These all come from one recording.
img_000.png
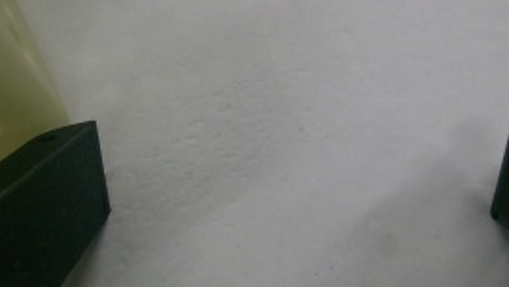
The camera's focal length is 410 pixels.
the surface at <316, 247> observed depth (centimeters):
9.3
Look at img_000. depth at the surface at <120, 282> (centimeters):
9.1
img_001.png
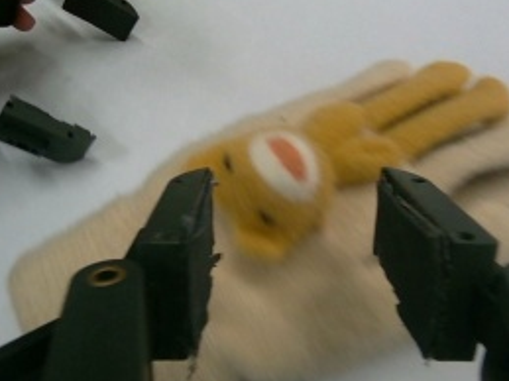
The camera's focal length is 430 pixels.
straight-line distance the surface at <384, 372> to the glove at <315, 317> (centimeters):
3.1
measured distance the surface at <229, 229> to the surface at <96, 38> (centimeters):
17.7
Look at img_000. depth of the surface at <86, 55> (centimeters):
11.6
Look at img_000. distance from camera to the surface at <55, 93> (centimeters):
10.9
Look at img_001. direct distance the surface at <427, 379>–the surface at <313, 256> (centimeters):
5.6
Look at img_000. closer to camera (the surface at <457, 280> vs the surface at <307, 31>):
surface at <457, 280>
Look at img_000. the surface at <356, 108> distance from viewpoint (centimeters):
10.8
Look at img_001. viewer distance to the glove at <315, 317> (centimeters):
14.7
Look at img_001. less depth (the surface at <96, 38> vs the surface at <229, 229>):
surface at <229, 229>
